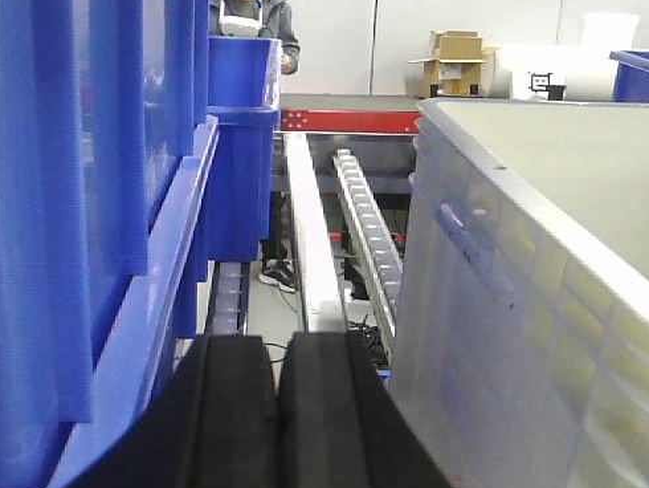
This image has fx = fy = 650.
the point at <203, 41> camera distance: 0.577 metres
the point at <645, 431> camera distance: 0.187 metres
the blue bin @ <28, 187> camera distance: 0.188 metres
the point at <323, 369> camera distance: 0.103 metres
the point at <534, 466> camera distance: 0.257 metres
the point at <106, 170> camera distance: 0.283 metres
